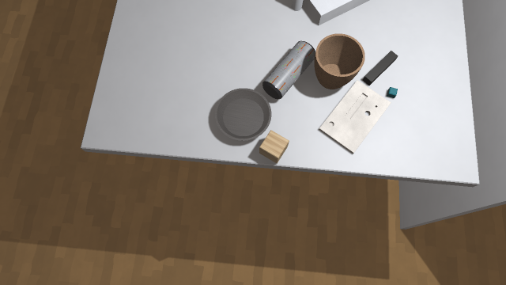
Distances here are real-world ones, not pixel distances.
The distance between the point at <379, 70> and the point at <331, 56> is 0.110 meters.
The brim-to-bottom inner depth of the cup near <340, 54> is 0.087 meters.
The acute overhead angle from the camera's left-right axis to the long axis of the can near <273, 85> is 52°.
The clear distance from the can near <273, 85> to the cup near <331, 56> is 0.009 meters.
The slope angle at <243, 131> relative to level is 0°.
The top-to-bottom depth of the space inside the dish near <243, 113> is 0.018 meters.
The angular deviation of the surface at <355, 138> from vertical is 90°.
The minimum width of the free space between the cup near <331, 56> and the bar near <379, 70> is 0.030 meters.
